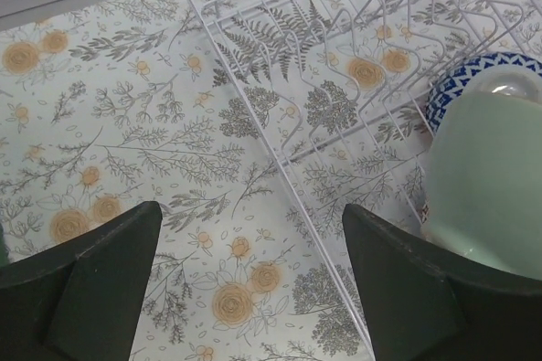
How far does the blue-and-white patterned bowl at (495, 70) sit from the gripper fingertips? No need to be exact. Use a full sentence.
The distance from the fingertips to the blue-and-white patterned bowl at (495, 70) is 29 cm.
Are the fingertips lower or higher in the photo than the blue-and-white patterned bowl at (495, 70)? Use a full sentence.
The fingertips are lower in the photo.
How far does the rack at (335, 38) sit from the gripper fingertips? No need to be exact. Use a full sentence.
The distance from the fingertips to the rack at (335, 38) is 33 cm.
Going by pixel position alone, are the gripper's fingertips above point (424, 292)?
Yes.
